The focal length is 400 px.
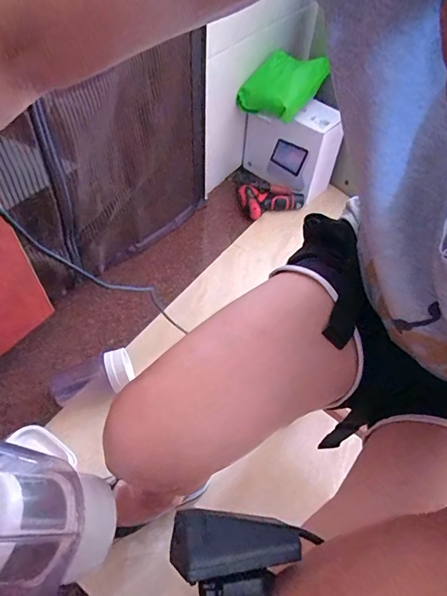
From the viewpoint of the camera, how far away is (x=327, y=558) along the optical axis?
0.229m

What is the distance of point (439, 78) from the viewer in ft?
0.707

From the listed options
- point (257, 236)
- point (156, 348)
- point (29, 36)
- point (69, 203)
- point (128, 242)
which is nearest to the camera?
point (29, 36)

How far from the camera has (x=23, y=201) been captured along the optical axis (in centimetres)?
66.9

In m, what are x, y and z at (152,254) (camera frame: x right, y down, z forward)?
(-0.199, -0.121, 1.107)

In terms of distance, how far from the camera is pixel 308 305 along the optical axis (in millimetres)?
408

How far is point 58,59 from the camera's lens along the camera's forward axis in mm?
263

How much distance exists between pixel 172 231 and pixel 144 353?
393 mm

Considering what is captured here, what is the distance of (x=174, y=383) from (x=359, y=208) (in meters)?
0.351

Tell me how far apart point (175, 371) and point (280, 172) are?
3.397 ft

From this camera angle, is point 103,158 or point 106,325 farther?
point 106,325

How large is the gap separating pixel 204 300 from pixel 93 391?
13.62 inches

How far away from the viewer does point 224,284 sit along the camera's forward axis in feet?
3.489

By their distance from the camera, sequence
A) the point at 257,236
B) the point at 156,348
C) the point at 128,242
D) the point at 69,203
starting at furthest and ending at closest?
the point at 257,236 → the point at 128,242 → the point at 156,348 → the point at 69,203

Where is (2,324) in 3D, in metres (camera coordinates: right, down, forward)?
(-0.427, 0.050, 0.769)

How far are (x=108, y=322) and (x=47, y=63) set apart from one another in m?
0.748

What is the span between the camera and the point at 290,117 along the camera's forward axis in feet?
3.627

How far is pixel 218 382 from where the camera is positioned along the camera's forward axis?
33.9cm

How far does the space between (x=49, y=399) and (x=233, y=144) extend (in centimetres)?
94.8

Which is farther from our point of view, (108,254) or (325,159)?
(325,159)

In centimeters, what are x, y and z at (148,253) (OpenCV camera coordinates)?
(-21.0, -12.5, 110.6)

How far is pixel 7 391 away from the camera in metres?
0.844

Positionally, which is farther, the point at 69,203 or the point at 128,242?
the point at 128,242
